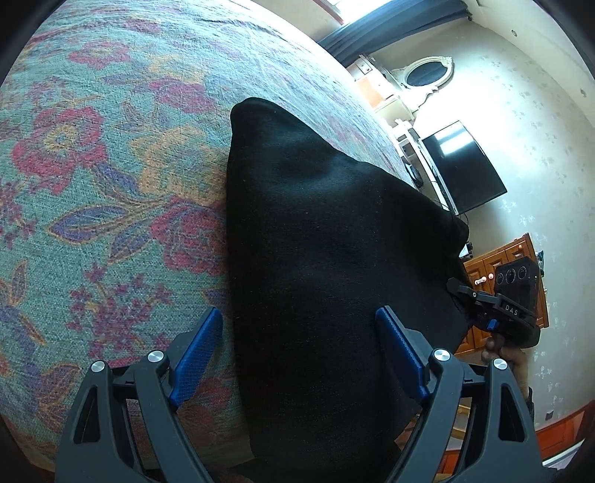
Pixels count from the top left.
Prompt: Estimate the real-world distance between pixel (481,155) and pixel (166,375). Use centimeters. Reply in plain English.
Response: Best guess: 221.6 centimetres.

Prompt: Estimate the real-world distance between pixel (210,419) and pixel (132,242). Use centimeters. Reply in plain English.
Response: Best guess: 9.2 centimetres.

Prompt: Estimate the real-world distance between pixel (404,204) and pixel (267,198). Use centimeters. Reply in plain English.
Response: Best guess: 13.1 centimetres.

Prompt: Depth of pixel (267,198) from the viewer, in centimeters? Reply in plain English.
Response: Estimated at 11.8 centimetres.

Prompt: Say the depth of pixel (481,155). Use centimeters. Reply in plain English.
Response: 133.4 centimetres or so.

